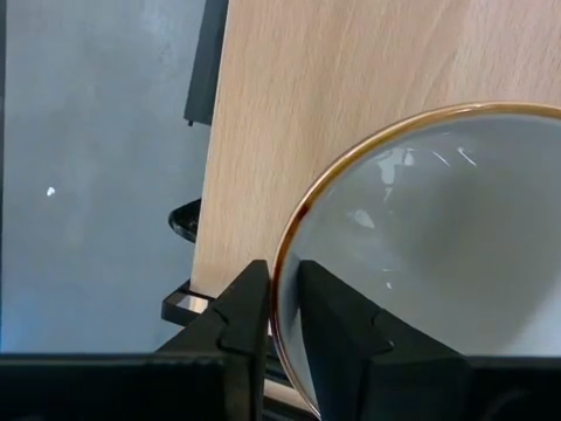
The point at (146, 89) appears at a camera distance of 51 inches.
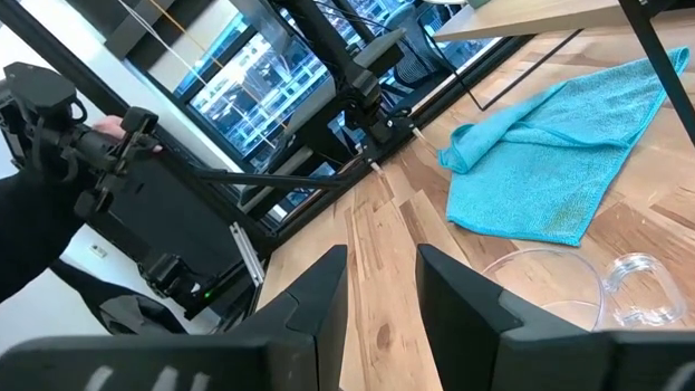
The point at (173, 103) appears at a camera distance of 118 inches.
